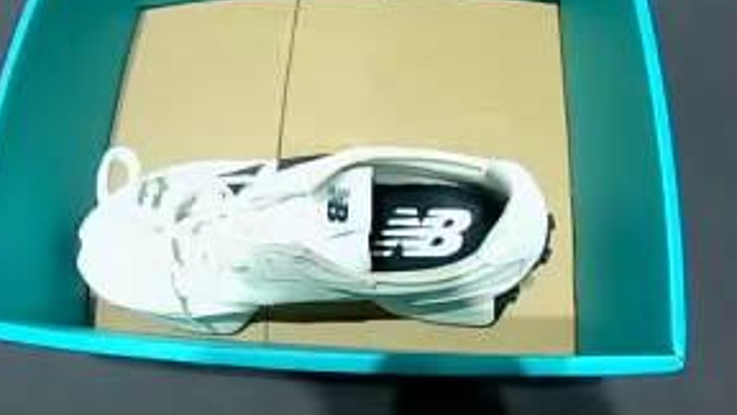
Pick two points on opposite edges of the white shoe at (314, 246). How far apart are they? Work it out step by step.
Actual size ≈ 7.4 cm
Endpoints: (313, 158), (315, 304)
Size in the image = √((315 − 313)² + (304 − 158)²) = 146 px
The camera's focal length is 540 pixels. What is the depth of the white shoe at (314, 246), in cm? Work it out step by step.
Distance = focal length × actual size / size in the image = 540 × 7.4 / 146 = 27.4 cm
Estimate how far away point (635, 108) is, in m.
0.267
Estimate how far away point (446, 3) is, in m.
0.393
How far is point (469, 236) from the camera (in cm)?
31.5
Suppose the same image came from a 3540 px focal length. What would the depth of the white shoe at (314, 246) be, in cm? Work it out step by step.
Distance = focal length × actual size / size in the image = 3540 × 7.4 / 146 = 179.4 cm
